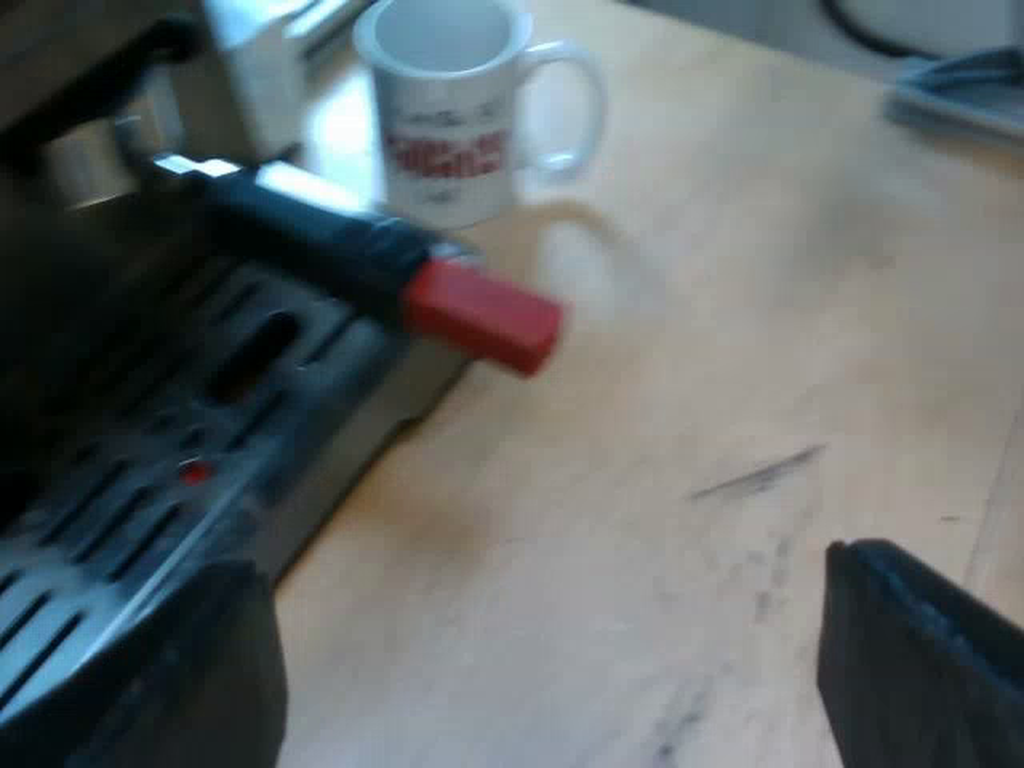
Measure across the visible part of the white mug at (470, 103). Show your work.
Actual span: about 11.6 cm
Edges: (377, 122), (600, 77)
Span in pixels = sqrt((600 - 377)^2 + (122 - 77)^2) = 227 px
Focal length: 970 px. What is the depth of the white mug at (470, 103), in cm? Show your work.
Distance from the camera = focal length * actual span / span in pixels = 970 * 11.6 / 227 = 49.6 cm
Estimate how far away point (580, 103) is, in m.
0.601
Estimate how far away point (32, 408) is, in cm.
38.3
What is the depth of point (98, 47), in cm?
23.1
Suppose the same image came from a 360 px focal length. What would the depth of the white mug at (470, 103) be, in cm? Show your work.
Distance from the camera = focal length * actual span / span in pixels = 360 * 11.6 / 227 = 18.4 cm
